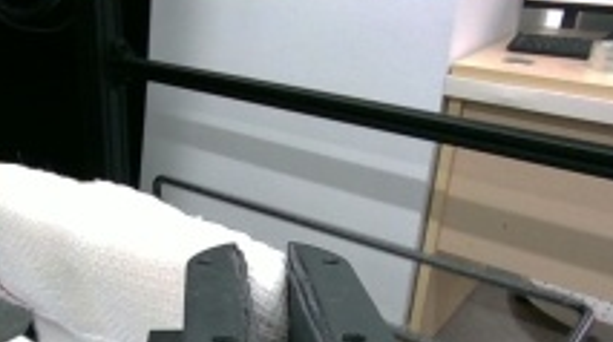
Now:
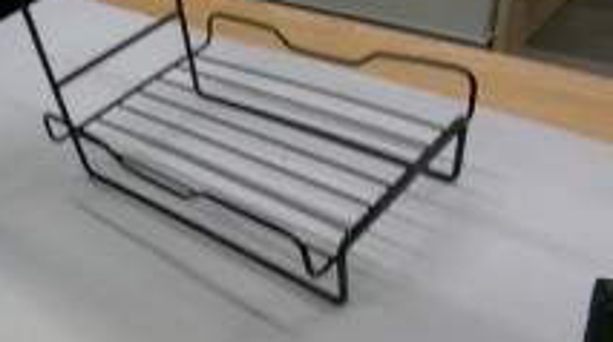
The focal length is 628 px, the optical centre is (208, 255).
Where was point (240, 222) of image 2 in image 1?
out of view
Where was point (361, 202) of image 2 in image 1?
out of view
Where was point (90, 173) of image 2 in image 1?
out of view
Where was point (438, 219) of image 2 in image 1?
out of view
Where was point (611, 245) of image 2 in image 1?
out of view
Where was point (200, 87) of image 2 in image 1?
out of view
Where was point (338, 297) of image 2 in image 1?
out of view
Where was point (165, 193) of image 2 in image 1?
out of view
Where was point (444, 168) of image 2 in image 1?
out of view
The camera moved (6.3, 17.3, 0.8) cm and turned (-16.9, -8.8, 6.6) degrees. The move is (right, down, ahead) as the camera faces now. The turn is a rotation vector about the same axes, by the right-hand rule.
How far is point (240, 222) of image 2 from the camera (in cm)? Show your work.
In image 1: out of view, so can't triangulate
Estimated depth ≈ 35.0 cm
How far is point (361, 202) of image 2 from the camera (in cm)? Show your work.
In image 1: out of view, so can't triangulate
Estimated depth ≈ 34.5 cm
